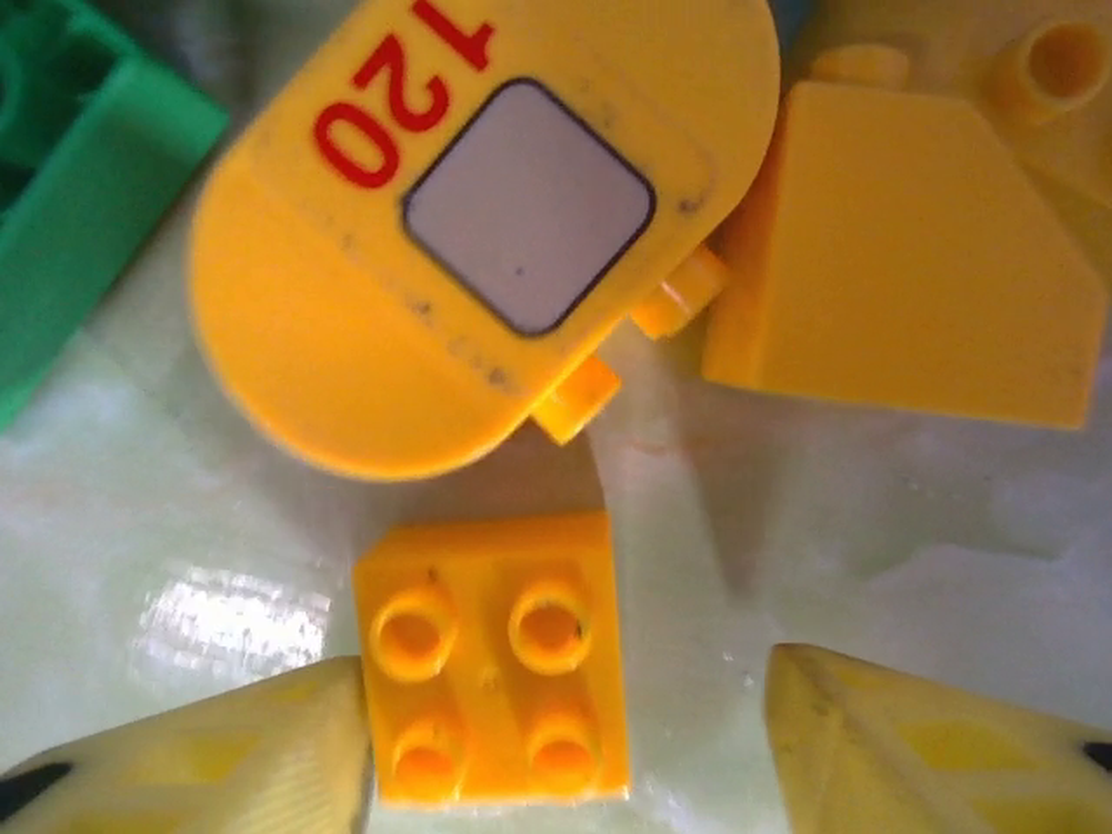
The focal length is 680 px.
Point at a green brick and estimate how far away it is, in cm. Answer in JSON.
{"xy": [70, 191], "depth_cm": 7.6}
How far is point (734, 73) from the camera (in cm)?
6.1
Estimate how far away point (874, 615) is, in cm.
9.7
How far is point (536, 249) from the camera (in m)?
0.063
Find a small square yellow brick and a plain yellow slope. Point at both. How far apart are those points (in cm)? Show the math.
Small square yellow brick: at (490, 662), depth ≈ 7.9 cm
Plain yellow slope: at (911, 261), depth ≈ 6.2 cm
Gap across the image ≈ 5.9 cm
Depth gap = 7.9 - 6.2 = 1.7 cm
Total distance = √(gap across the image² + depth gap²) = √(5.9² + 1.7²) = 6.1 cm
